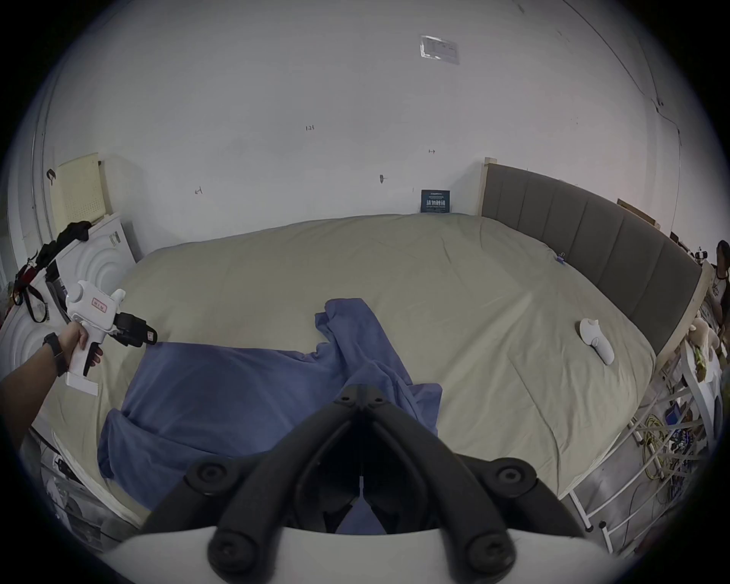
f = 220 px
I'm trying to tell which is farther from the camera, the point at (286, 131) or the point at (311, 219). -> The point at (311, 219).
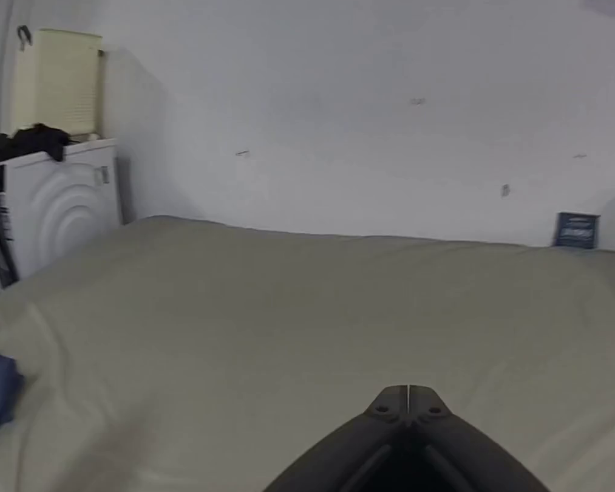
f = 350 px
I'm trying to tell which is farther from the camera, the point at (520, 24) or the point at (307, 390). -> The point at (520, 24).
